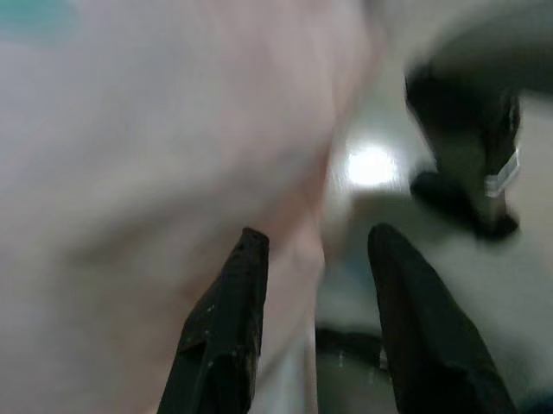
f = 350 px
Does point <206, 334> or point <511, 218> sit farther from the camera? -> Point <511, 218>
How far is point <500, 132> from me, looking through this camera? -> Approximately 13.1 inches
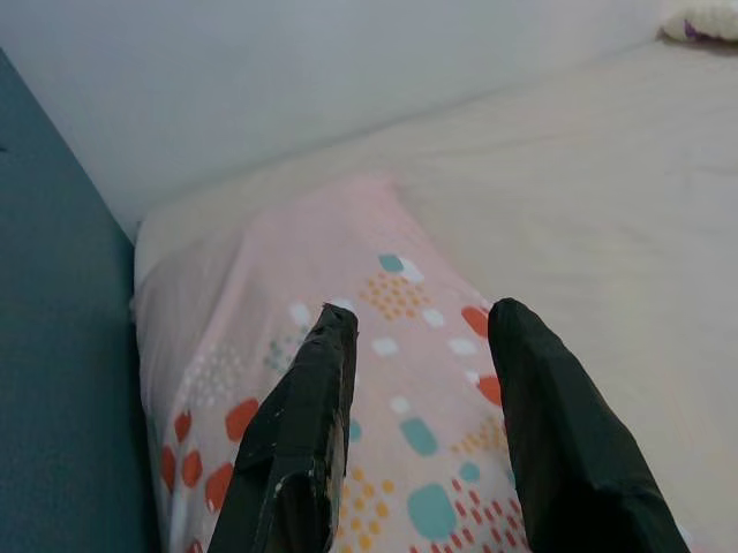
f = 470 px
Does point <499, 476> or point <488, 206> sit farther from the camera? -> Point <488, 206>
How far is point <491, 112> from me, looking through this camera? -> Approximately 36.6 inches
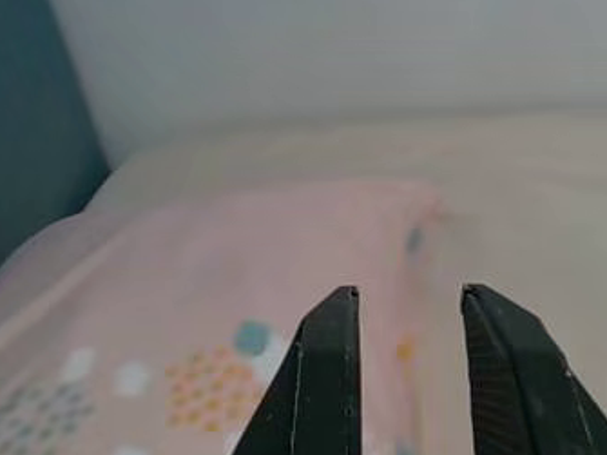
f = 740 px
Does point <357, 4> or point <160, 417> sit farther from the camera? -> Point <357, 4>
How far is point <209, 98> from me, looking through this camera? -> Approximately 36.8 inches
